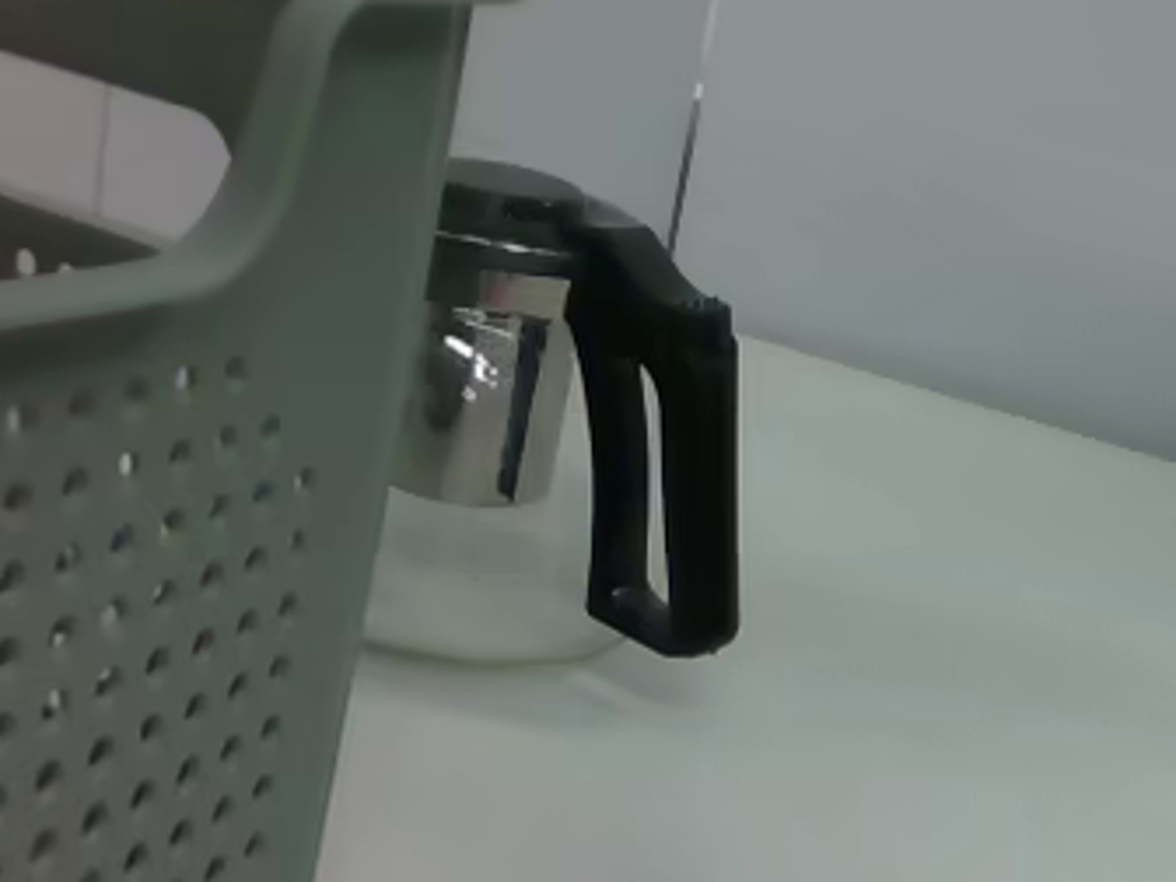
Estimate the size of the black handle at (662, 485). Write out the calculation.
Actual span ≈ 10.8 cm
Edge pixels: (644, 229), (675, 654)
Span in the image = √((675 - 644)² + (654 - 229)²) = 426 px
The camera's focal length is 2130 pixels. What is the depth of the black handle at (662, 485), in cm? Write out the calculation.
Depth = focal length · actual span / span in the image = 2130 · 10.8 / 426 = 54.0 cm
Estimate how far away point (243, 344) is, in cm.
28.8
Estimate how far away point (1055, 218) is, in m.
0.92
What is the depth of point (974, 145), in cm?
92.4
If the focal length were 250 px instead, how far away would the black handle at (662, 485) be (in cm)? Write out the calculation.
Depth = focal length · actual span / span in the image = 250 · 10.8 / 426 = 6.3 cm
